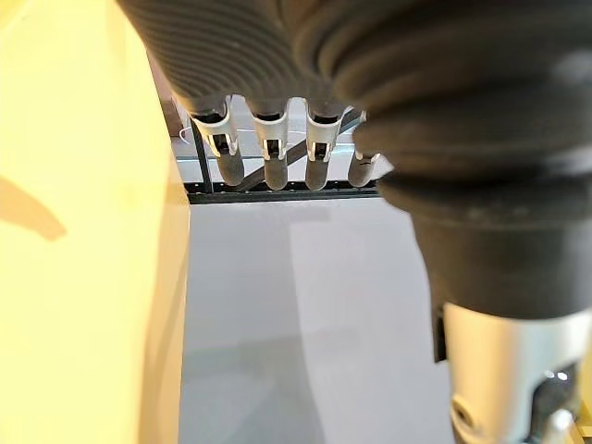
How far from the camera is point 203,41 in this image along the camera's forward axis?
0.234 ft

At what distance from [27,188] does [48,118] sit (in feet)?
0.163

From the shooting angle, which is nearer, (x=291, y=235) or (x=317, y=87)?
(x=317, y=87)

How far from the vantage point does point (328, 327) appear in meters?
0.777

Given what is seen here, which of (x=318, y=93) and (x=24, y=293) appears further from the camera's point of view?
(x=24, y=293)

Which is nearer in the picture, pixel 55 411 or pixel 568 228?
pixel 568 228

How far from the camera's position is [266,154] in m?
0.154

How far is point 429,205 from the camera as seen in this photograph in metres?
0.065

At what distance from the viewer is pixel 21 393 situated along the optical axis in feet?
0.458

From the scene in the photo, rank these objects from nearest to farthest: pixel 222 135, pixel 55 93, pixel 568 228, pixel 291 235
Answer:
1. pixel 568 228
2. pixel 222 135
3. pixel 55 93
4. pixel 291 235

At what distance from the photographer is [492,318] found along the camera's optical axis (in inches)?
2.58

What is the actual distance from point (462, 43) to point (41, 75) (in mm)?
230

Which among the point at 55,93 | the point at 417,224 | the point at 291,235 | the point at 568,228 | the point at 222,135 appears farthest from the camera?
the point at 291,235

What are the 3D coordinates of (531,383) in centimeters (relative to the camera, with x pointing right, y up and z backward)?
(5.3, -3.6, -6.5)

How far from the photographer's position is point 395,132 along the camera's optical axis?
2.58 inches

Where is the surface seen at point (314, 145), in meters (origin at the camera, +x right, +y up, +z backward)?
(0.005, 0.042, -0.140)

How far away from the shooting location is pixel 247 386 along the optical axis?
26.68 inches

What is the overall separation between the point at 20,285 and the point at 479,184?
0.207m

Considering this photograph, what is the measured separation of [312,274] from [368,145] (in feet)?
2.598

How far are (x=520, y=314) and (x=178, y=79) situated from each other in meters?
0.110

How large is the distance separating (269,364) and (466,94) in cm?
76.0

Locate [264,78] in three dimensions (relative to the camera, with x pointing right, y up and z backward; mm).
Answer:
(-12, 46, -84)

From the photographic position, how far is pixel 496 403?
0.070 meters
